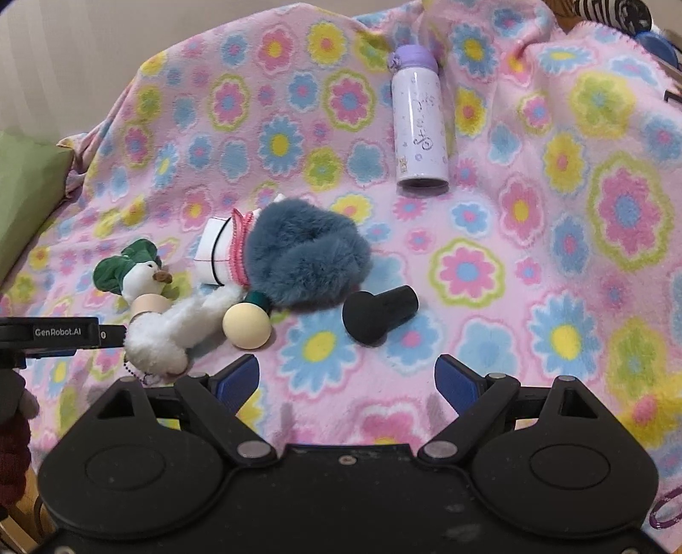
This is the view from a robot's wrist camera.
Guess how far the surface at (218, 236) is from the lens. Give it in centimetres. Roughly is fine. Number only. 29
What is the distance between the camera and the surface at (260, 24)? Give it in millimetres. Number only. 311
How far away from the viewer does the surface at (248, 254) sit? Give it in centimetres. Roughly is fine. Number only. 26
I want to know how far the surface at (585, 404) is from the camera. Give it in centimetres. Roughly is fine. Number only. 7
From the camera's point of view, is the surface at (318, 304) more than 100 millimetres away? yes
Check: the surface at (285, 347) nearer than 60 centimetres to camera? yes
